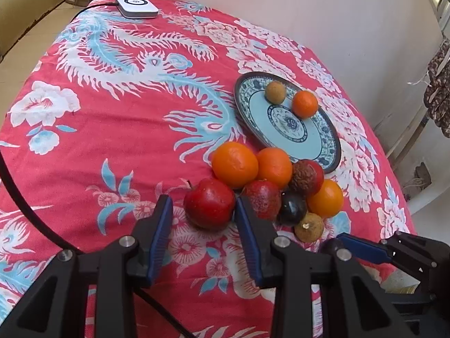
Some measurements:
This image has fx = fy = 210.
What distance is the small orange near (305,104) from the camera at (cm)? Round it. 22 centimeters.
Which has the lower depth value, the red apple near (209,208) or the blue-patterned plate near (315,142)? The red apple.
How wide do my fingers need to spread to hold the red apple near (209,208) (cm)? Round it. 3 centimeters.
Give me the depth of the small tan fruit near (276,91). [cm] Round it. 22 centimeters.
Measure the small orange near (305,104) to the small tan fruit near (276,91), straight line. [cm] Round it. 4 centimeters.
